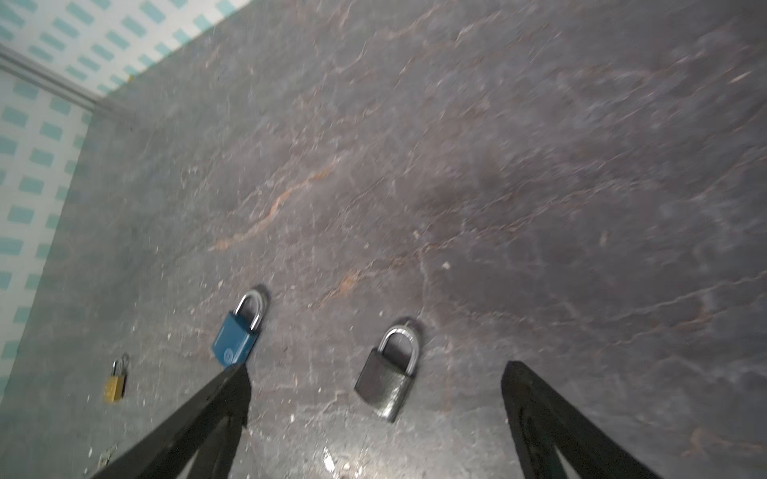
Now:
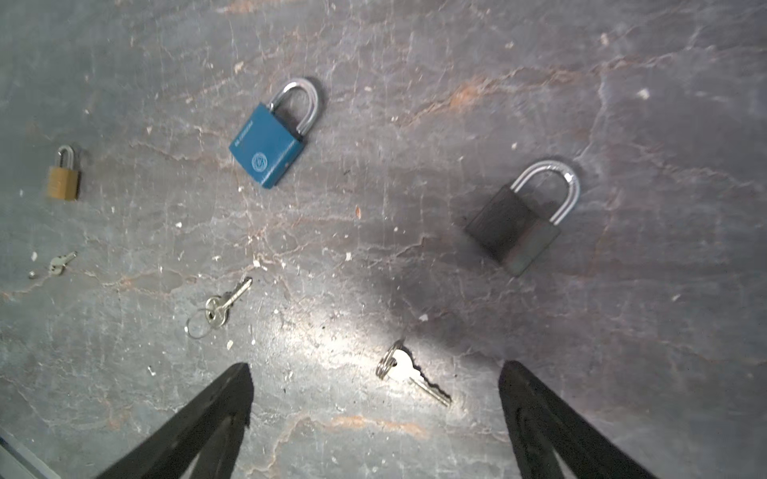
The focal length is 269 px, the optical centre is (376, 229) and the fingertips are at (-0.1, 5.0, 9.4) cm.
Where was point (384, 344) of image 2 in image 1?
out of view
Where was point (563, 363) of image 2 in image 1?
out of view
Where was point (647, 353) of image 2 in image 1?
[503, 475]
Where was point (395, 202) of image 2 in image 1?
[316, 368]
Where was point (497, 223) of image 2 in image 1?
[370, 381]
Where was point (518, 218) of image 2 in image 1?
[381, 375]
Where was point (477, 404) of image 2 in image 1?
out of view
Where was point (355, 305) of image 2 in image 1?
[300, 462]
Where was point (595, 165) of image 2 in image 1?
[430, 320]
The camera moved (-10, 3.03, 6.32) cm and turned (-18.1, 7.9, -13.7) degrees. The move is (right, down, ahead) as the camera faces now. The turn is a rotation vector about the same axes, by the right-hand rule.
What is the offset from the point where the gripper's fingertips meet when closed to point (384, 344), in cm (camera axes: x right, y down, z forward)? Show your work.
Match in image 1: out of view, so can't triangulate
Estimated depth: about 15.1 cm
Right of the camera: about 0.4 cm
Down from the camera: about 6.1 cm
Offset = (right, down, depth) - fingertips = (0.4, 6.1, 15.1) - (-0.1, 5.0, 9.4) = (0.5, 1.1, 5.7) cm
Would closing now pinch that exact spot? no
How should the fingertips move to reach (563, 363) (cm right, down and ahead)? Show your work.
Match in image 1: out of view, so can't triangulate
Estimated depth: about 12.7 cm
Right of the camera: about 8.8 cm
Down from the camera: about 5.9 cm
Offset = (right, down, depth) - fingertips = (8.8, 5.9, 12.7) - (-0.1, 5.0, 9.4) = (8.9, 0.9, 3.3) cm
Would closing now pinch that exact spot? no
